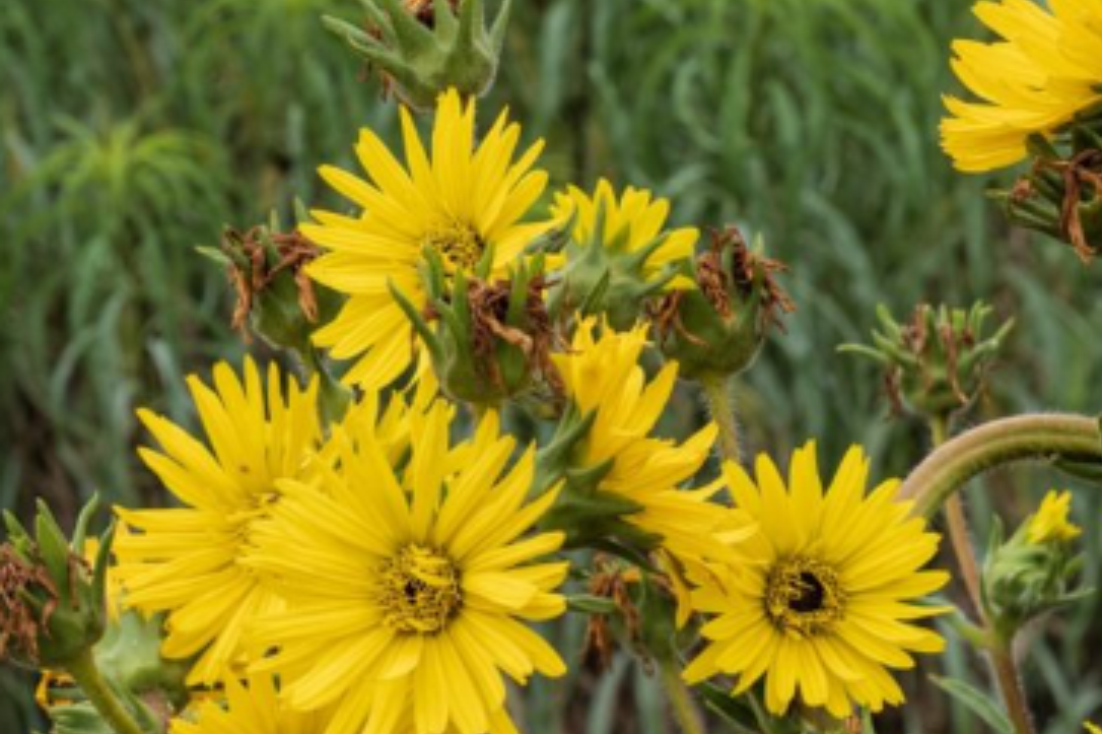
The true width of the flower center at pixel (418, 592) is 21mm.
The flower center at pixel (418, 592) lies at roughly 837mm from the camera.
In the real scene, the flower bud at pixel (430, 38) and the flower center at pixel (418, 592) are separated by 190mm, point to point.
